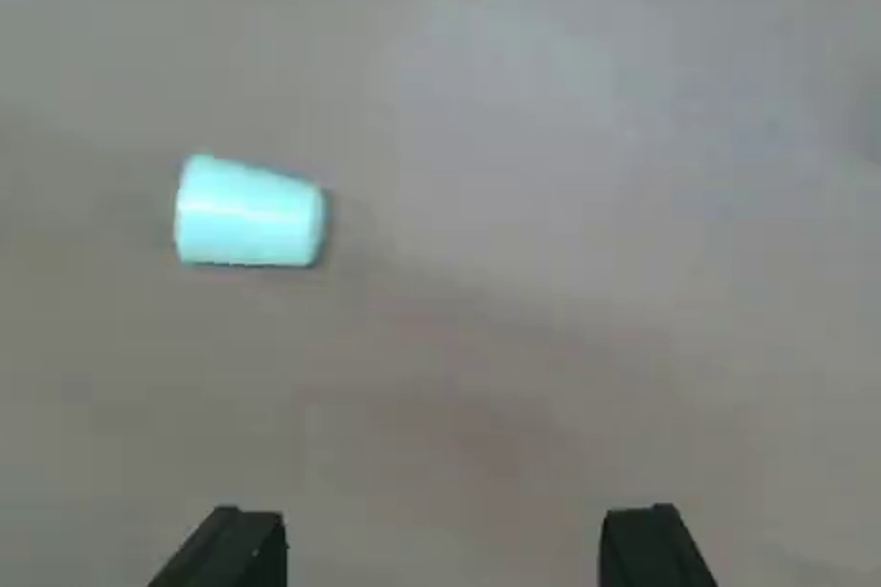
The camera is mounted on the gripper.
How wide should I open the fingers to get around the green IKEA cup at pixel (249, 211) (centimetres)? Leave out the unit.
6.8

Looking at this photo, what's the depth of the green IKEA cup at pixel (249, 211) (centimetres)? Leave out the unit.
48.2

What would the green IKEA cup at pixel (249, 211) measure tip to tip (centimetres)? Leave out the unit.
9.7

